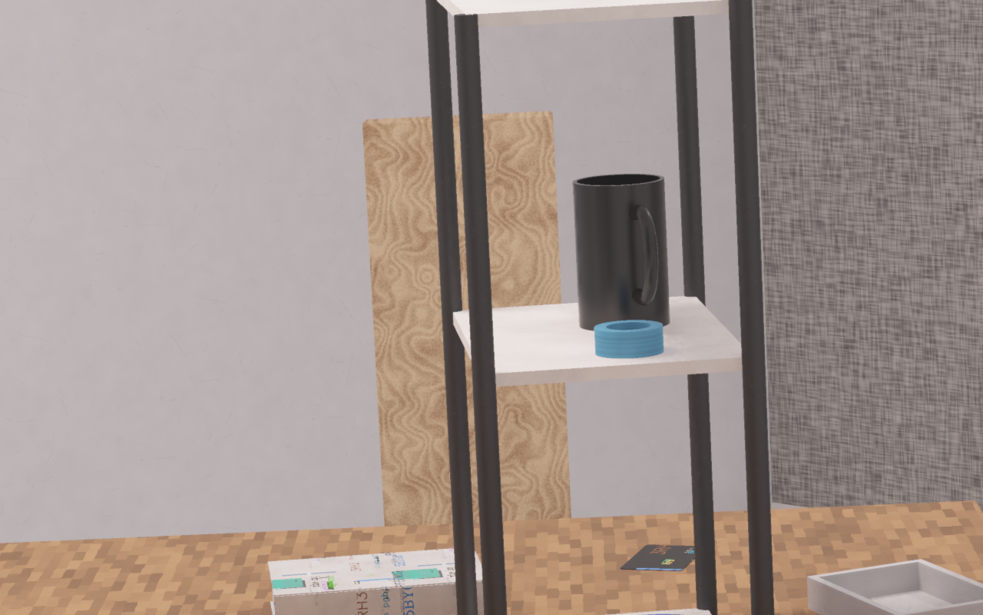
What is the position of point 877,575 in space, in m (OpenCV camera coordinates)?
(0.308, 0.213, 2.758)

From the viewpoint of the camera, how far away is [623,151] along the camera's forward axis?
6.681 m

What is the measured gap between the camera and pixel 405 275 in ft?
14.552

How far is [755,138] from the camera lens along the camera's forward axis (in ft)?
7.822

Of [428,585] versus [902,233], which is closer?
[428,585]

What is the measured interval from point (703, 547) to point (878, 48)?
4.126 m

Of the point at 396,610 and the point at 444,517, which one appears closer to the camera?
the point at 396,610

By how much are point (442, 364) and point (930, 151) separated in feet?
8.003

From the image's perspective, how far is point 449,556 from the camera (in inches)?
111.37

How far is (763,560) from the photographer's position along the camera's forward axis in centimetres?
242.9

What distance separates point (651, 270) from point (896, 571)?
1.356 ft

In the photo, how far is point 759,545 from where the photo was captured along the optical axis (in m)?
2.427

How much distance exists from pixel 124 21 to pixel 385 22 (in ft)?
1.997

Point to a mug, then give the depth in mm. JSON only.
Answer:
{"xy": [620, 249], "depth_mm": 2529}

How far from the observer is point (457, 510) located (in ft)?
8.820

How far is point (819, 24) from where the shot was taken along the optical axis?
22.398 ft

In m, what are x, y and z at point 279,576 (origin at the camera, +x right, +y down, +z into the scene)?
(-0.171, 0.217, 2.789)

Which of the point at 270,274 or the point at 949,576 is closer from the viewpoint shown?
the point at 949,576
